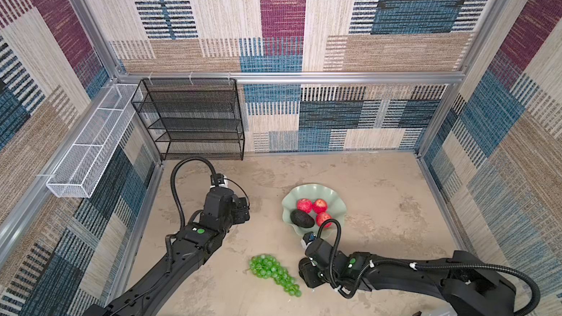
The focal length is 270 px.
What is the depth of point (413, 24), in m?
0.850
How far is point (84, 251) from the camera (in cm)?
80.1
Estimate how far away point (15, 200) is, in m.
0.592
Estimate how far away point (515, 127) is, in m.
0.769
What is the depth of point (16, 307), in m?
0.591
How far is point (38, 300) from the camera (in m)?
0.646
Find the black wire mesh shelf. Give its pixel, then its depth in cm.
(186, 119), 112.1 cm
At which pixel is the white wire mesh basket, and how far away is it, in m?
(76, 175), 0.713 m
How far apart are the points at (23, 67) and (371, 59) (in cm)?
96.4
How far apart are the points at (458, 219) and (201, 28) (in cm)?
112.0
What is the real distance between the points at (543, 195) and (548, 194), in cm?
1.1
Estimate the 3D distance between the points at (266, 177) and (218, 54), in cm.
49.4
